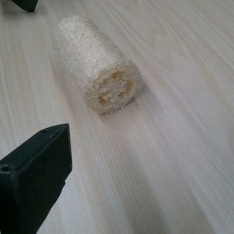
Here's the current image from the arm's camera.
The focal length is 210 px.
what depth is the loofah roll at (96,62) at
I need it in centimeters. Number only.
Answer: 15.1
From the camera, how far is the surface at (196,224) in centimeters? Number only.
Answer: 12.9
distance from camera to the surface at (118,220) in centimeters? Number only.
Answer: 13.8
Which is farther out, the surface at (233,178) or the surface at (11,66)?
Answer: surface at (11,66)
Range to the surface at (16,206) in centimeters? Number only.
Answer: 6.2
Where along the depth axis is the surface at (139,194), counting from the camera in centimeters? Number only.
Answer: 14.4
